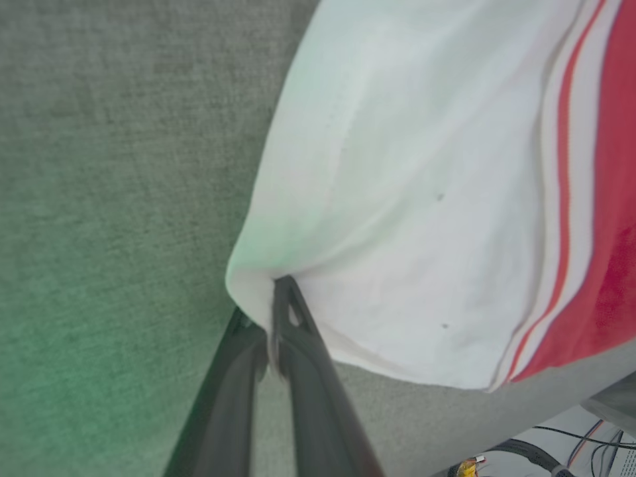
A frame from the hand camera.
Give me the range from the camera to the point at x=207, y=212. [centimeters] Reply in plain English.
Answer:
The depth at the point at x=207, y=212 is 7.3 cm.
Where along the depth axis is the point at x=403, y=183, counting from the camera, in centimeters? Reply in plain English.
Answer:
From the lens, the point at x=403, y=183 is about 9.2 cm away.
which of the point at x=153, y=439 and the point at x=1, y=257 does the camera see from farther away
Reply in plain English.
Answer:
Of the point at x=153, y=439 and the point at x=1, y=257, the one farther from the camera is the point at x=153, y=439.
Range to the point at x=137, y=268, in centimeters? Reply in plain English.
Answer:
The point at x=137, y=268 appears at a camera distance of 7.0 cm.
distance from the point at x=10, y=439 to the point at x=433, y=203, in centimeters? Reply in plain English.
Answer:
Straight-line distance, the point at x=10, y=439 to the point at x=433, y=203: 13.4 cm.
